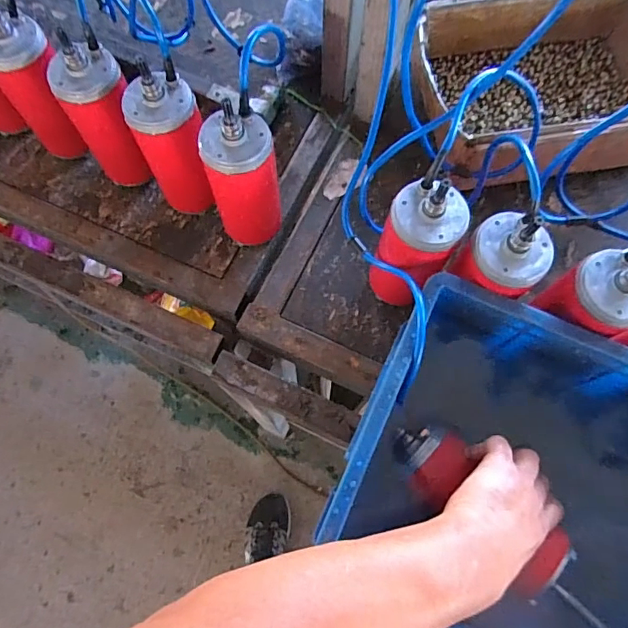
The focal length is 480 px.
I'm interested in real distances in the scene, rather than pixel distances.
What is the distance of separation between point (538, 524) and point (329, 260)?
37.3 cm

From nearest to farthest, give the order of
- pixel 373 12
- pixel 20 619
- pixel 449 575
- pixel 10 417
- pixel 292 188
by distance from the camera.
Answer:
pixel 449 575 < pixel 373 12 < pixel 292 188 < pixel 20 619 < pixel 10 417

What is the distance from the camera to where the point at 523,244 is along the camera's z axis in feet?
1.423

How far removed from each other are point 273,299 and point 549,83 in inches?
20.34

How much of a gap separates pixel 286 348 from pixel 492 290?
25.0cm

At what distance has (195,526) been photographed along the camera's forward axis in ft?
4.080

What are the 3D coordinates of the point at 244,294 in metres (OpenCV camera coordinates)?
(-0.090, -0.026, 0.620)

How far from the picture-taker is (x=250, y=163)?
0.486 metres

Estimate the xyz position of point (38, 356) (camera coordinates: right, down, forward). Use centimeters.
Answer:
(-77.8, 11.9, 136.5)

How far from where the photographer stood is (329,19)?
1.875 feet

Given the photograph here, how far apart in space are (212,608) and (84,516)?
1221 millimetres

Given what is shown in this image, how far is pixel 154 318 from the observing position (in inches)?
23.84

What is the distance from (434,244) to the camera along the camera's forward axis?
0.455 metres

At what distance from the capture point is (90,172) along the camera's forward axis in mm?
673

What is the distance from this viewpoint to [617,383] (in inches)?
19.02

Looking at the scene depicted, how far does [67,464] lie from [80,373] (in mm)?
247

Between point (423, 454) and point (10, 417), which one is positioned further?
point (10, 417)

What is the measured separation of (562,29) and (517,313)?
0.528 m

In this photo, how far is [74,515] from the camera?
1.267 meters

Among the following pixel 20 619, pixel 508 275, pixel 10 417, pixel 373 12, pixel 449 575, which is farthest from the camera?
pixel 10 417

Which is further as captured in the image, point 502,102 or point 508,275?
point 502,102

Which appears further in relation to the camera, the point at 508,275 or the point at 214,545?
the point at 214,545

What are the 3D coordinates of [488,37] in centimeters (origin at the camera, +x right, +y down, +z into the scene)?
(25.1, -39.8, 69.5)
